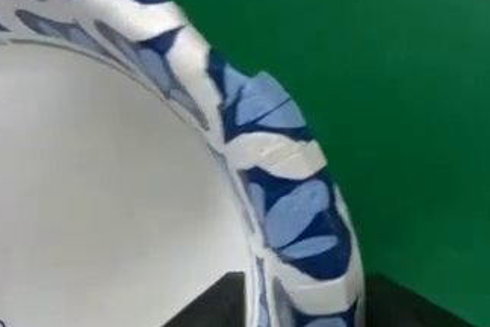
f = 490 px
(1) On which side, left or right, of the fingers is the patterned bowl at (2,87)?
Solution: left
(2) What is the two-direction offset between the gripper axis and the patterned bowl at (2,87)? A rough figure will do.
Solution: left: 0.08 metres, up: 0.04 metres
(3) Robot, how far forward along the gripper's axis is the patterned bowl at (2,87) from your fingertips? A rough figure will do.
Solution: roughly 0.04 metres
